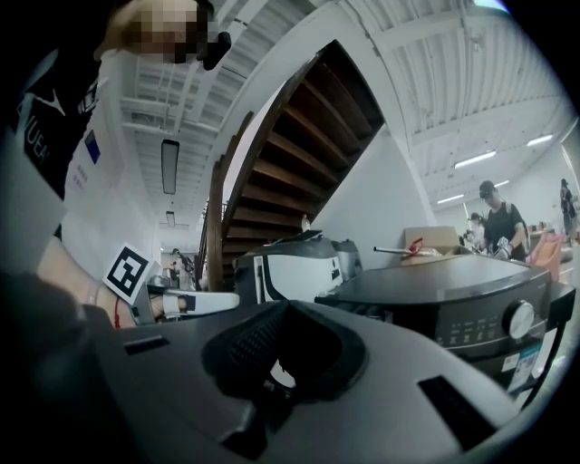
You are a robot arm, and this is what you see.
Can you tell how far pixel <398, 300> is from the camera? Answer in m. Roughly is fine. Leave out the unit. 0.23
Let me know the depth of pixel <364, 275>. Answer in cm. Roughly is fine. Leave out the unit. 60
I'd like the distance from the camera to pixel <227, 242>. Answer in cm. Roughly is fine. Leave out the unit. 165
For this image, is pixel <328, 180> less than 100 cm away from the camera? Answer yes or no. no
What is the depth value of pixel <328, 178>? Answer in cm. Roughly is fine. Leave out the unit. 166
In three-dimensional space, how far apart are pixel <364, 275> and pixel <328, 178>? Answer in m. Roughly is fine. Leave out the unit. 1.42
